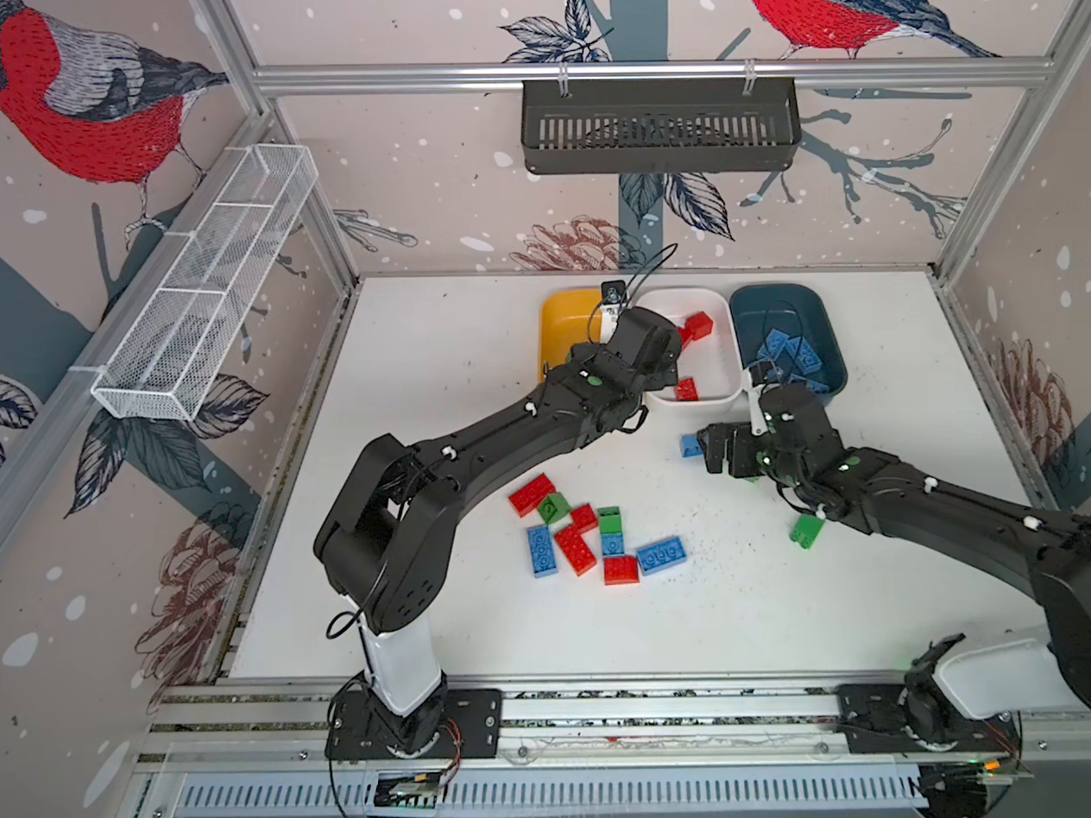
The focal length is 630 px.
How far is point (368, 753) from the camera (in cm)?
72.5
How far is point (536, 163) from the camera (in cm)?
93.1
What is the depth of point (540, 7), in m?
0.899
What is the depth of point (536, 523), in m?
0.908
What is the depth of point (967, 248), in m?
1.203
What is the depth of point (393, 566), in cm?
46.5
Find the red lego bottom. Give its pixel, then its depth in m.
(622, 570), 0.853 m
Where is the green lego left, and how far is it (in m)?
(554, 506), 0.898 m
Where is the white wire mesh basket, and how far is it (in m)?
(215, 260), 0.821 m
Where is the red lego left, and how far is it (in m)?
(526, 500), 0.912 m
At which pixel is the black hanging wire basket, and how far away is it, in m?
(570, 127), 0.958 m
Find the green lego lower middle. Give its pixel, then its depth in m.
(609, 516), 0.897 m
